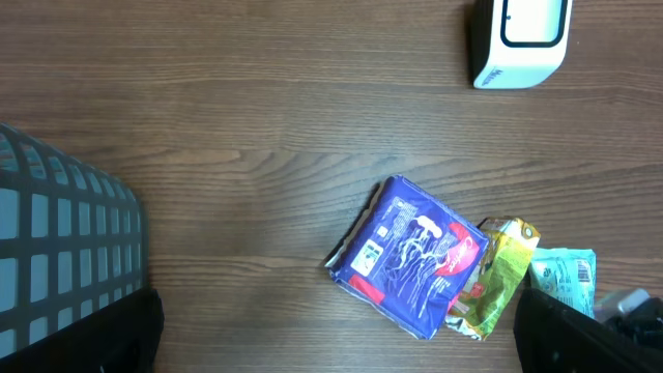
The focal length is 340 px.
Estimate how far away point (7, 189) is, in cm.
17.7
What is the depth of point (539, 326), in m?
0.080
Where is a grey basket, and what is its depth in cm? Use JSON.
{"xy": [73, 217], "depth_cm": 23.2}
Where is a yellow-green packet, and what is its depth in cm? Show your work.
Location: (514, 236)
Opposite edges: (467, 335), (516, 217)
Span in the image = √((516 − 467)² + (335 − 217)²) = 128 px
True span ≈ 13.6 cm
Depth = focal length × true span / span in the image = 340 × 13.6 / 128 = 36.1 cm
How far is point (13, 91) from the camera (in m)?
0.393
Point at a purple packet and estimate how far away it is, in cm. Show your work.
Location: (401, 264)
Opposite edges: (375, 307), (443, 204)
Span in the image = √((443 − 375)² + (307 − 204)²) = 123 px
True span ≈ 12.7 cm
Depth = focal length × true span / span in the image = 340 × 12.7 / 123 = 35.1 cm
